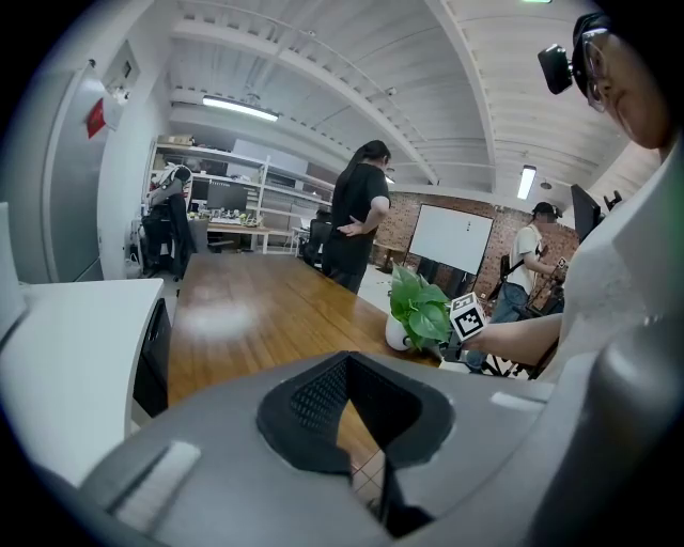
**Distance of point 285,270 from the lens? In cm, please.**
77.3 cm

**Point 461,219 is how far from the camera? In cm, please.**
226.6 cm

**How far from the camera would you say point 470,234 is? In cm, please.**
219.7 cm

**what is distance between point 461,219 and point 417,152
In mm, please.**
1779 mm

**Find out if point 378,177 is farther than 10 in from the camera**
yes

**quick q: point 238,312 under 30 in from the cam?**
yes

